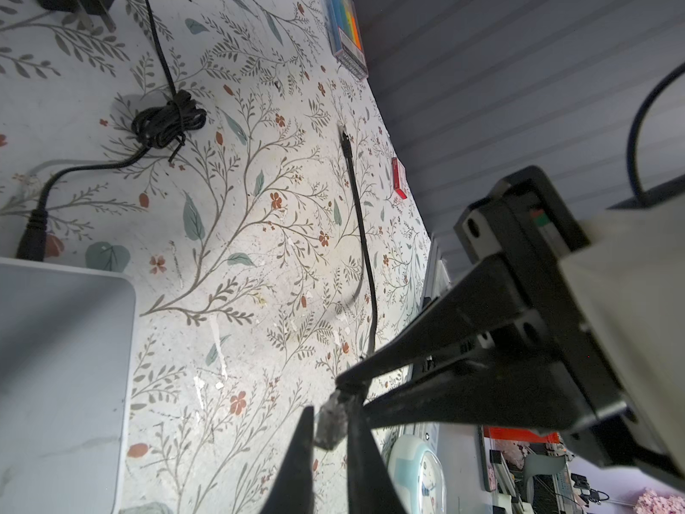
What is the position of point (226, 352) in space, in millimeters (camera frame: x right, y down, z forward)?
(-81, 62, 198)

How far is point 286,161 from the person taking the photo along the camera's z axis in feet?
0.978

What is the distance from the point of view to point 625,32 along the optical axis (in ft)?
1.495

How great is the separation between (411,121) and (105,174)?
58.2 cm

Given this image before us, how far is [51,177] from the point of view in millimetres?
137

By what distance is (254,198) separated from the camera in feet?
0.818

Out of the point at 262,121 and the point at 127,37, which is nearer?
the point at 127,37

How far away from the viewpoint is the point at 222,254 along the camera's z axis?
21.1cm

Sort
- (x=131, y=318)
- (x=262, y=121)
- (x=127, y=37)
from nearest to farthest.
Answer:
1. (x=131, y=318)
2. (x=127, y=37)
3. (x=262, y=121)

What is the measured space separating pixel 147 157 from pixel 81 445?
148mm

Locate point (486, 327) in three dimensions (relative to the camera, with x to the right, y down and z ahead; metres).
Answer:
(0.051, 0.023, 0.104)

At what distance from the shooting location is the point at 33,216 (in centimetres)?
11.9

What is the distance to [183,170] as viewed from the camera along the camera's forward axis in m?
0.198

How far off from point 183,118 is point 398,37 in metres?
0.511

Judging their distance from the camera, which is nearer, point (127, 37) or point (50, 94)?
point (50, 94)

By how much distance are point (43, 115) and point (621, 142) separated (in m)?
0.758

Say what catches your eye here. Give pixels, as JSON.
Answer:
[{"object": "small clear plastic plug", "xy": [331, 423]}]

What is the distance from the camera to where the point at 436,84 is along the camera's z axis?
568 mm
